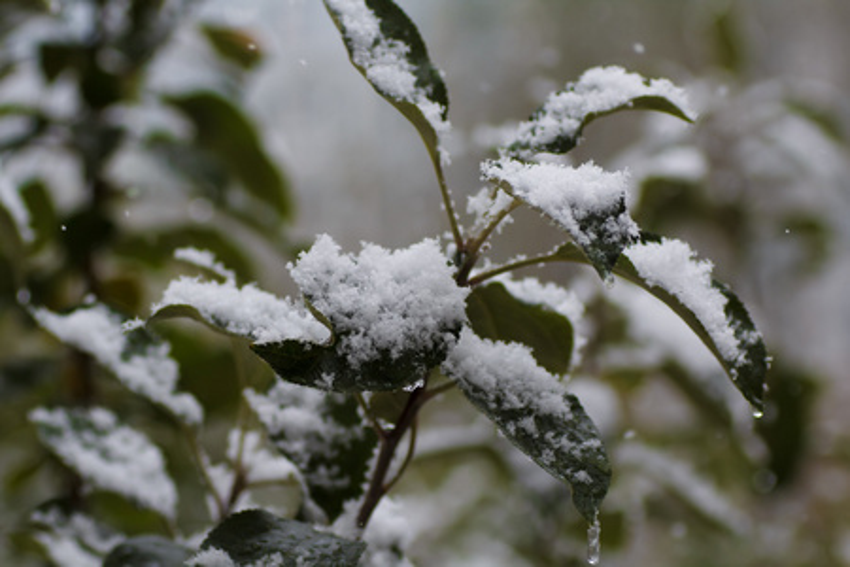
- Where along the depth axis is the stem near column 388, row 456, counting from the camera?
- I'd say 34.4 centimetres.
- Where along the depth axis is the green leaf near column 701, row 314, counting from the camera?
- 31.8 centimetres.
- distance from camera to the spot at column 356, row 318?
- I'd say 29.5 centimetres.
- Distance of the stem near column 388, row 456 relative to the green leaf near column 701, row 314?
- Just about 9.3 centimetres.
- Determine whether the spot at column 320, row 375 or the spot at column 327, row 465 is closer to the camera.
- The spot at column 320, row 375, I think.
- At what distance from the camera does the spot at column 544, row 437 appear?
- The depth is 30.8 centimetres.
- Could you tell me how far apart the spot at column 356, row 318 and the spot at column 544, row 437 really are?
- Around 5.6 centimetres.
